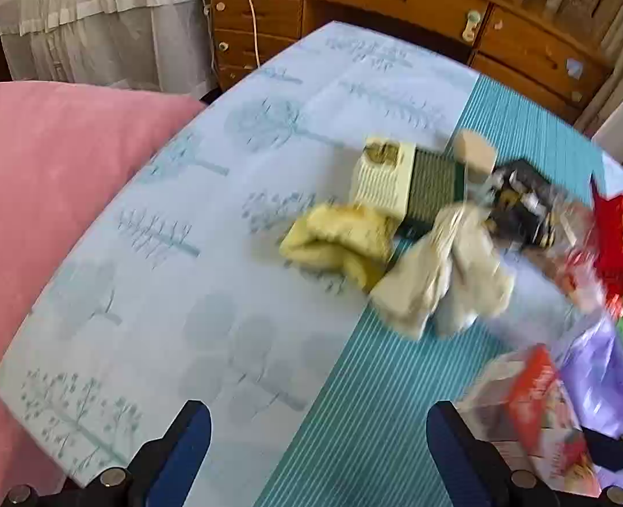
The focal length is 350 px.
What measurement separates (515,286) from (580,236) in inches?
3.45

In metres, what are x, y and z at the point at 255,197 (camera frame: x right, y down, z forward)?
(-0.047, -0.048, 0.296)

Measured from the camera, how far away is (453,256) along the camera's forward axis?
192mm

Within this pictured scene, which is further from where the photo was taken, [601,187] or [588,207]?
[601,187]

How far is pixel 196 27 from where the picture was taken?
1.056 m

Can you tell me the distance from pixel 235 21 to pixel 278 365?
1.150 m

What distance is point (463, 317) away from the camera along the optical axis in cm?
20.4

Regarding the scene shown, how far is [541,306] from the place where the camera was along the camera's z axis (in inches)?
10.33

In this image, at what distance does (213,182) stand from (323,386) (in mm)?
195

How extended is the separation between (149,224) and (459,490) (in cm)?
28.5

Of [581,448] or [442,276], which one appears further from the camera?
[442,276]

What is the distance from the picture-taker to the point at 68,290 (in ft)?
0.804

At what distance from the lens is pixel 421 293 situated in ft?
0.627

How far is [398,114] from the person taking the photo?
14.55 inches

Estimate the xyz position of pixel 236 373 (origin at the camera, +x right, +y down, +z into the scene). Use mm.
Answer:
(-50, 78, 222)

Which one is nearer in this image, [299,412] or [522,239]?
[299,412]

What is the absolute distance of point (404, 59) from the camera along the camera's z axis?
0.446 m
